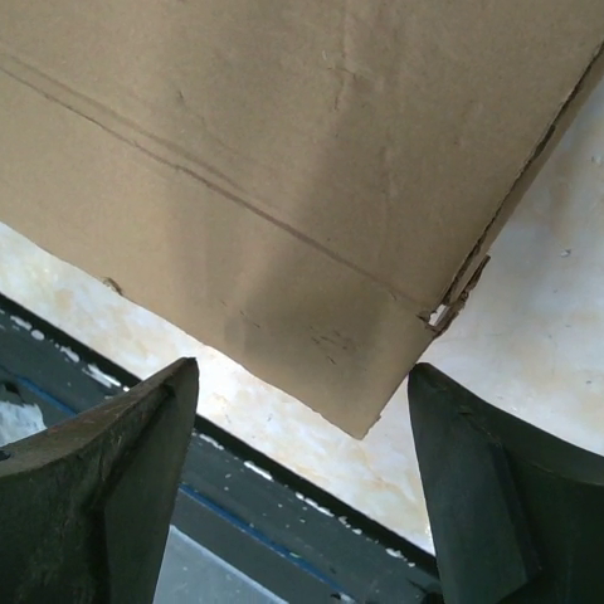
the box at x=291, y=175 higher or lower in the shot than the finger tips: higher
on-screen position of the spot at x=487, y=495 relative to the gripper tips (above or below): below
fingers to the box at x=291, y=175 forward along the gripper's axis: 0.023 m
